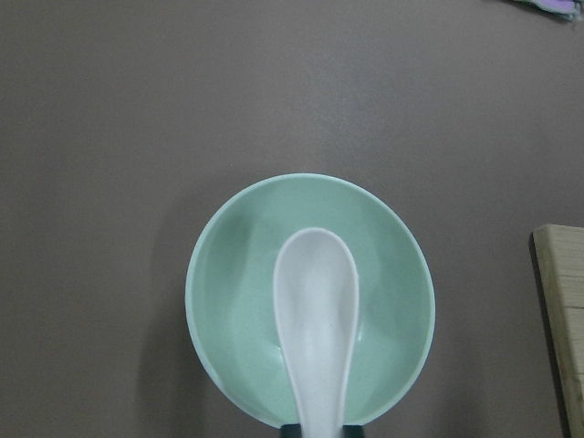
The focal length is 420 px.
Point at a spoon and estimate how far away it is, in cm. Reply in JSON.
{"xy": [315, 271], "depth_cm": 17.6}
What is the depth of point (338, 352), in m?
0.15
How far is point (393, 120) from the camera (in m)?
0.34
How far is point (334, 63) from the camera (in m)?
0.35
